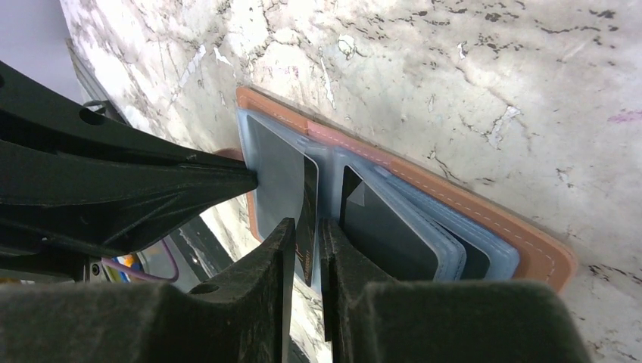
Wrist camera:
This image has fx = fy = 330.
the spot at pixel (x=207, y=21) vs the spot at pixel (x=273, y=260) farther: The spot at pixel (x=207, y=21).
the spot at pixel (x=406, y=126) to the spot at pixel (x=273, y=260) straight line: 6.0cm.
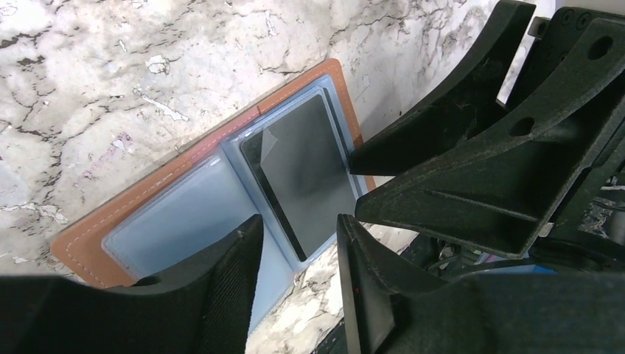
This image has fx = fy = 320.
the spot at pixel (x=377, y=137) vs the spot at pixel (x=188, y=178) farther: The spot at pixel (x=377, y=137).
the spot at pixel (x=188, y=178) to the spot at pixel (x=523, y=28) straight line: 18.0cm.
